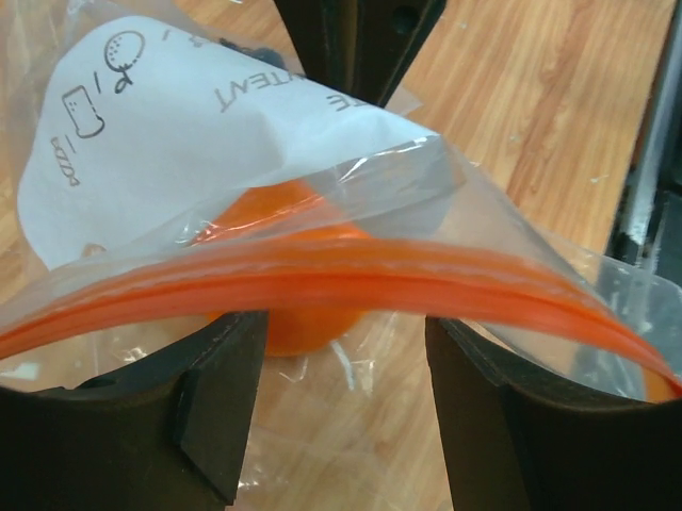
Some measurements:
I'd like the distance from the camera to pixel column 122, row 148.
Pixel column 122, row 148 sits about 10 centimeters away.
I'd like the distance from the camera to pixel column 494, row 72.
Pixel column 494, row 72 sits about 29 centimeters away.
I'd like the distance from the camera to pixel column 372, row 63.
Pixel column 372, row 63 sits about 13 centimeters away.
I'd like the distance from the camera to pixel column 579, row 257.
Pixel column 579, row 257 sits about 24 centimeters away.
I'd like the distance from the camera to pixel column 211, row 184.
Pixel column 211, row 184 sits about 9 centimeters away.
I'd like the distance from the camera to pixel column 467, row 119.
Pixel column 467, row 119 sits about 27 centimeters away.
